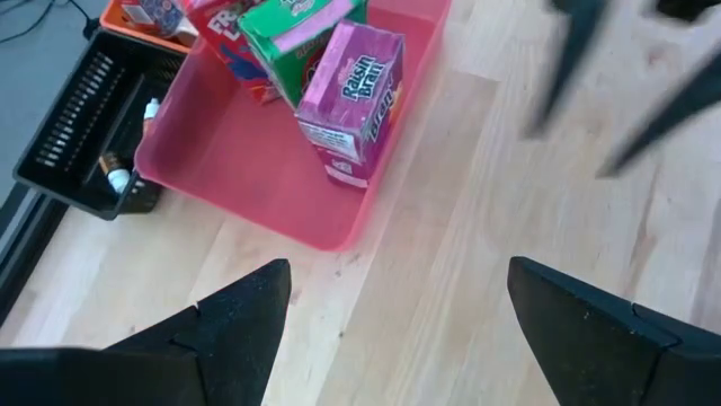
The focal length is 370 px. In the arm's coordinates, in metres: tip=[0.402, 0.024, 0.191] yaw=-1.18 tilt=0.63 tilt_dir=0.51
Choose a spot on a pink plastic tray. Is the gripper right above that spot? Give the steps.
Pink plastic tray: at (227, 151)
Going straight down, the gripper lands at: (398, 295)
Error right in the image ≈ -0.158 m
Error up in the image ≈ 0.133 m
Image right, in the arm's axes = (cos(yaw), sin(yaw)) = (cos(-1.18), sin(-1.18)) = (0.381, -0.925)
Image up, in the arm's axes = (-sin(yaw), cos(yaw)) = (0.925, 0.381)
Move = error right × image right + error up × image up = -0.158 × (0.381, -0.925) + 0.133 × (0.925, 0.381) = (0.063, 0.197) m
Goal = tip + move = (0.402, 0.024) + (0.063, 0.197) = (0.465, 0.221) m
Distance to move = √(0.063² + 0.197²) = 0.207 m
Lined up (within 0.02 m)? 0.207 ≥ 0.02, so no
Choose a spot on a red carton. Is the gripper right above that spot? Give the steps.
Red carton: at (206, 16)
Going straight down, the gripper lands at: (398, 295)
Error right in the image ≈ -0.123 m
Error up in the image ≈ 0.179 m
Image right, in the arm's axes = (cos(yaw), sin(yaw)) = (cos(-1.18), sin(-1.18)) = (0.381, -0.925)
Image up, in the arm's axes = (-sin(yaw), cos(yaw)) = (0.925, 0.381)
Move = error right × image right + error up × image up = -0.123 × (0.381, -0.925) + 0.179 × (0.925, 0.381) = (0.119, 0.182) m
Goal = tip + move = (0.402, 0.024) + (0.119, 0.182) = (0.521, 0.206) m
Distance to move = √(0.119² + 0.182²) = 0.217 m
Lined up (within 0.02 m)? 0.217 ≥ 0.02, so no
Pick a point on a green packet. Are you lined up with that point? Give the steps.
Green packet: at (286, 26)
Going straight down, the gripper lands at: (398, 295)
Error right in the image ≈ -0.063 m
Error up in the image ≈ 0.155 m
Image right, in the arm's axes = (cos(yaw), sin(yaw)) = (cos(-1.18), sin(-1.18)) = (0.381, -0.925)
Image up, in the arm's axes = (-sin(yaw), cos(yaw)) = (0.925, 0.381)
Move = error right × image right + error up × image up = -0.063 × (0.381, -0.925) + 0.155 × (0.925, 0.381) = (0.119, 0.117) m
Goal = tip + move = (0.402, 0.024) + (0.119, 0.117) = (0.521, 0.141) m
Distance to move = √(0.119² + 0.117²) = 0.167 m
Lined up (within 0.02 m)? 0.167 ≥ 0.02, so no
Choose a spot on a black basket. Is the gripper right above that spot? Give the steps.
Black basket: at (126, 69)
Going straight down, the gripper lands at: (398, 295)
Error right in the image ≈ -0.262 m
Error up in the image ≈ 0.219 m
Image right, in the arm's axes = (cos(yaw), sin(yaw)) = (cos(-1.18), sin(-1.18)) = (0.381, -0.925)
Image up, in the arm's axes = (-sin(yaw), cos(yaw)) = (0.925, 0.381)
Move = error right × image right + error up × image up = -0.262 × (0.381, -0.925) + 0.219 × (0.925, 0.381) = (0.103, 0.326) m
Goal = tip + move = (0.402, 0.024) + (0.103, 0.326) = (0.505, 0.350) m
Distance to move = √(0.103² + 0.326²) = 0.342 m
Lined up (within 0.02 m)? 0.342 ≥ 0.02, so no
